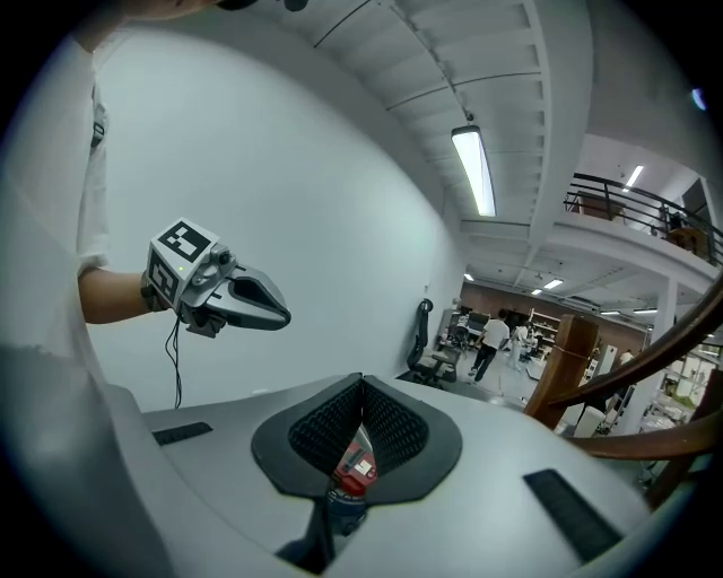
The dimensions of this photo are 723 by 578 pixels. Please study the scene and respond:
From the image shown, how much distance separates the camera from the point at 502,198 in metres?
1.620

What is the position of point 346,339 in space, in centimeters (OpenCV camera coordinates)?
(-12.4, 36.9, 123.2)

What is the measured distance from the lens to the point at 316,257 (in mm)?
922

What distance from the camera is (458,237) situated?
2561 mm

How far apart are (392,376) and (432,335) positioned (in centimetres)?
106.8

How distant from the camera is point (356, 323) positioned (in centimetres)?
126.8

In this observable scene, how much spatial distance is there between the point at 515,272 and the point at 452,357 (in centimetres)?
366.2

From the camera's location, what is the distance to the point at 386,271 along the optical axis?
1392 mm

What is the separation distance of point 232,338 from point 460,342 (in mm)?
3134

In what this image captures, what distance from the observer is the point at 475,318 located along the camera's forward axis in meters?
4.872

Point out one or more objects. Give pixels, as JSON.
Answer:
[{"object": "vacuum cleaner", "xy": [353, 471]}]

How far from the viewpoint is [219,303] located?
17.0 centimetres

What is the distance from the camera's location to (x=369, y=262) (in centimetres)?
122.5

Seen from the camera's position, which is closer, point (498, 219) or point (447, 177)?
point (447, 177)

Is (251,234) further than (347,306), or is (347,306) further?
(347,306)

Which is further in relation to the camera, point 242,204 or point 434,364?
point 434,364

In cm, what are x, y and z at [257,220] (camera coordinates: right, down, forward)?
(-47.3, -30.8, 66.1)

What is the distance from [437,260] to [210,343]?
7.636 feet
